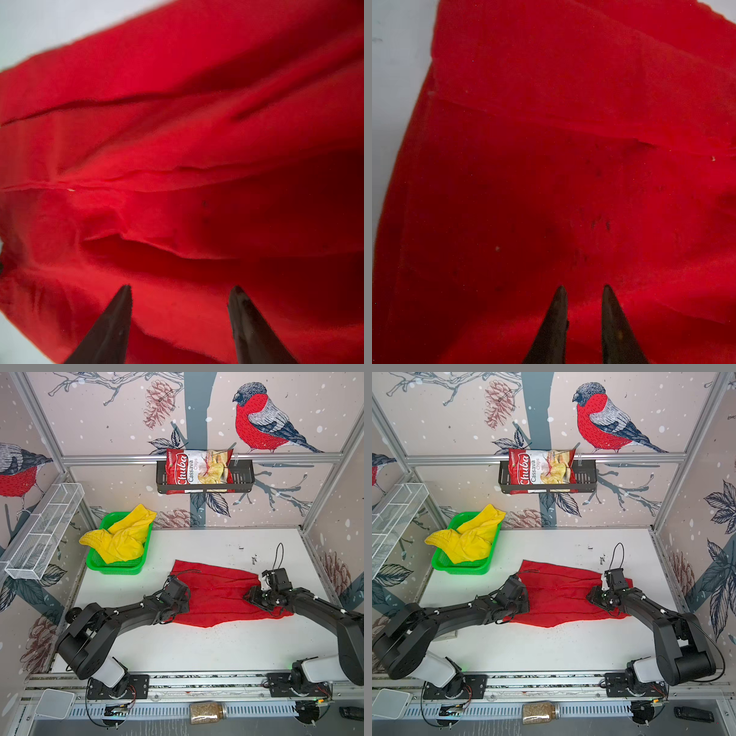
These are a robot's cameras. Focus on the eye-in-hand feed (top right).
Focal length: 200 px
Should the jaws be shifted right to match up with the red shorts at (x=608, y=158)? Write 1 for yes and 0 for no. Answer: 1
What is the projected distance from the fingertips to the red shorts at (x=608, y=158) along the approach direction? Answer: About 6.8 centimetres
